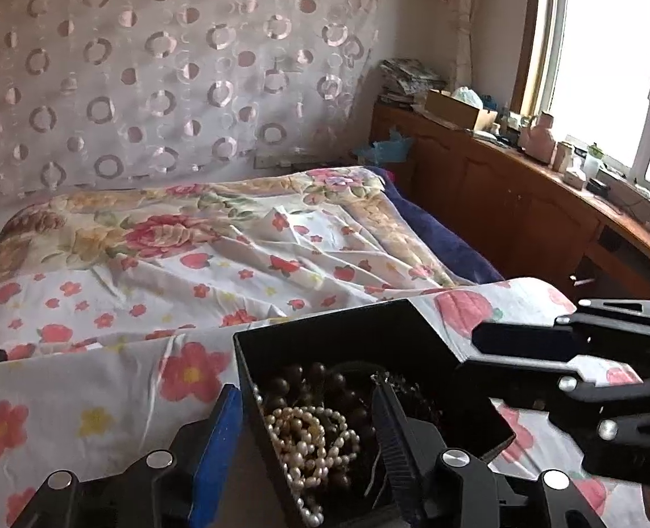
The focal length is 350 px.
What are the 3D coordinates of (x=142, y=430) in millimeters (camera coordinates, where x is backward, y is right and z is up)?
(-190, -121, -108)

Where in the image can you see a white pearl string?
(309,443)

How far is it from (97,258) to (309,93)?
1.525 meters

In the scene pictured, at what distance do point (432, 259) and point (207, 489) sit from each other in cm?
95.2

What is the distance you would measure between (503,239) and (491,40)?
4.092 feet

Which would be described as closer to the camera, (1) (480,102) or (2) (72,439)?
(2) (72,439)

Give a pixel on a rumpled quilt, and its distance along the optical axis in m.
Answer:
(218,247), 0.862 m

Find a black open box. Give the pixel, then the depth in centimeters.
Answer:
[409, 325], 24.1 centimeters

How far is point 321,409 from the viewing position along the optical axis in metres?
0.201

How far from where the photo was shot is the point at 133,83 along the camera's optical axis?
140.2cm

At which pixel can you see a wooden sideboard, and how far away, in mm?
(508, 184), 1357 mm

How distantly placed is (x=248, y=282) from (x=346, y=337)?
0.548 meters

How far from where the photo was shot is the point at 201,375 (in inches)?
9.34

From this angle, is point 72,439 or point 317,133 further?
point 317,133

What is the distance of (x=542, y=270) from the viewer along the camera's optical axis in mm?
1257

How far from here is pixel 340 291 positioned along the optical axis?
69.9cm

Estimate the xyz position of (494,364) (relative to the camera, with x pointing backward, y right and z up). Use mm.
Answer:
(-127, 70, -39)

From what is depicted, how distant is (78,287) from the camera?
66.4cm

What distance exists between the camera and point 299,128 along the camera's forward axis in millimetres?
1940

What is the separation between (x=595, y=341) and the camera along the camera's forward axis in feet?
0.426

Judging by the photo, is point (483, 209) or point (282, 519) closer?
point (282, 519)
